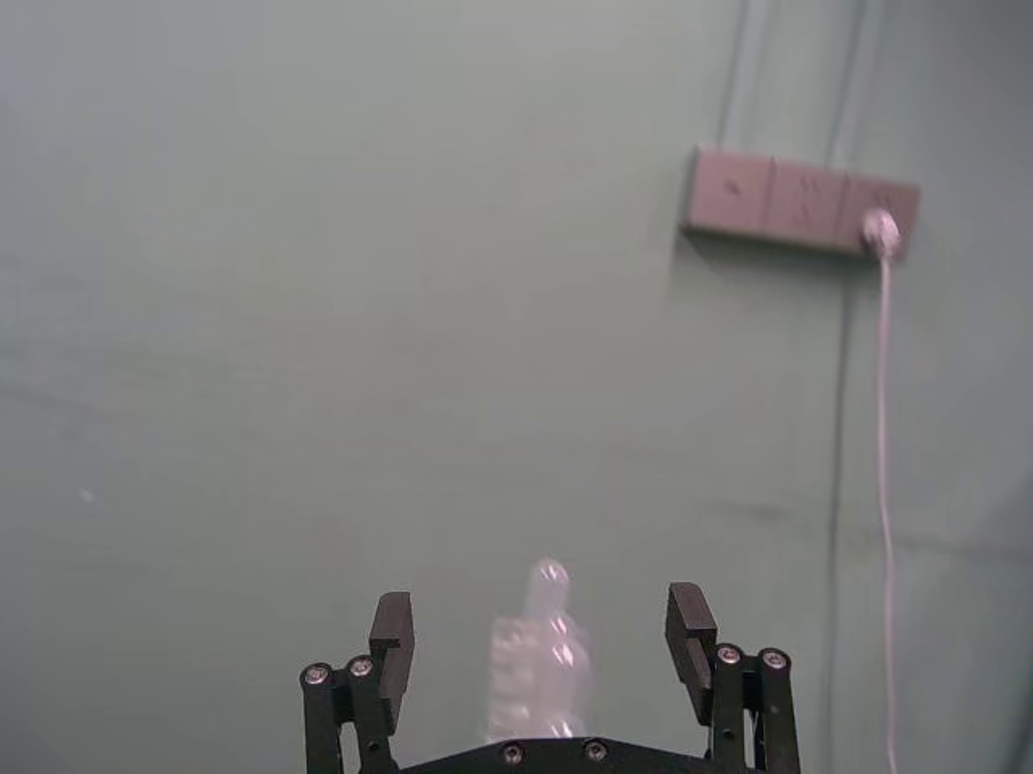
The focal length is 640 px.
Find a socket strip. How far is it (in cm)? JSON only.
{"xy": [799, 200], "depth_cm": 69.2}
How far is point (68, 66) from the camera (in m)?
0.677
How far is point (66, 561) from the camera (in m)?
0.733
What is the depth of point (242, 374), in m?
0.717
